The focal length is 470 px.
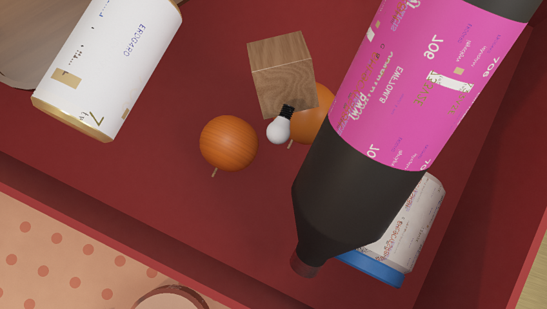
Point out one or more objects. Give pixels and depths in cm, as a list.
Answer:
- cube (282, 73): 39.7 cm
- can (106, 64): 33.9 cm
- bottle (395, 117): 30.6 cm
- bulb (280, 126): 40.4 cm

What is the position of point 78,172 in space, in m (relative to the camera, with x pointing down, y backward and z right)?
(0.019, -0.501, -0.209)

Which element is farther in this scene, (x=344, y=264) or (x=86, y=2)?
(x=344, y=264)

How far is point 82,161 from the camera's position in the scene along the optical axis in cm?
50.3

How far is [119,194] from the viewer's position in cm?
49.8

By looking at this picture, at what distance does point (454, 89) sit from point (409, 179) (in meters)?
0.075

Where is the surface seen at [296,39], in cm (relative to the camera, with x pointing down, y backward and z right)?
(-10.3, -41.9, 2.0)

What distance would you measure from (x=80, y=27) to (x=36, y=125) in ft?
0.681

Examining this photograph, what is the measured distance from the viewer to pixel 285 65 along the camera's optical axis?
0.393 m

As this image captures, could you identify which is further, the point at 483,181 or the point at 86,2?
the point at 483,181

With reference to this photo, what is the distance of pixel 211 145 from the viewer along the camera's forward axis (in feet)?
1.482

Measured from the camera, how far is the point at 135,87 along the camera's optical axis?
0.359 metres

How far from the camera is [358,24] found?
1.738 ft

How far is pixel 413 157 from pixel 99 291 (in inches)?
13.85

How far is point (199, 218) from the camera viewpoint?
1.628ft

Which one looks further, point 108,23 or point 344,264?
point 344,264

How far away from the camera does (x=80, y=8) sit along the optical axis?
0.419 metres

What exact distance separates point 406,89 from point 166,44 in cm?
19.4
